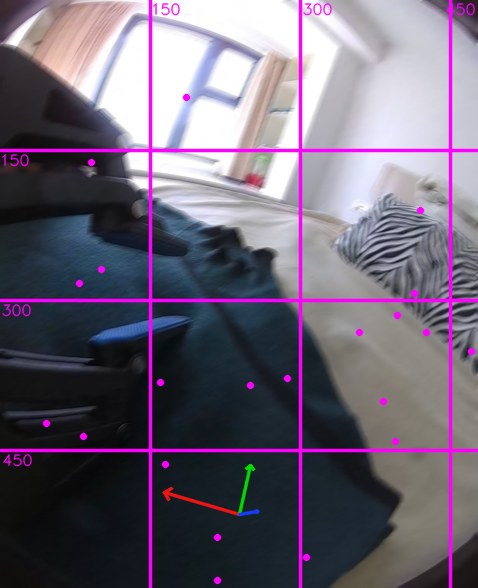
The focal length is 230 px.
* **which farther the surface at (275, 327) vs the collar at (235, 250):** The collar at (235, 250).
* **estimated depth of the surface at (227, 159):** 2.01m.
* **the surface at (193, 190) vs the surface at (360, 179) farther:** The surface at (360, 179).
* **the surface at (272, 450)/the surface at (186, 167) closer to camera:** The surface at (272, 450).
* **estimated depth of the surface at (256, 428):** 0.08m.
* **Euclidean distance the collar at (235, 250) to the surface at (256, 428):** 0.18m.
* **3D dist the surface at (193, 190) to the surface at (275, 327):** 0.47m.
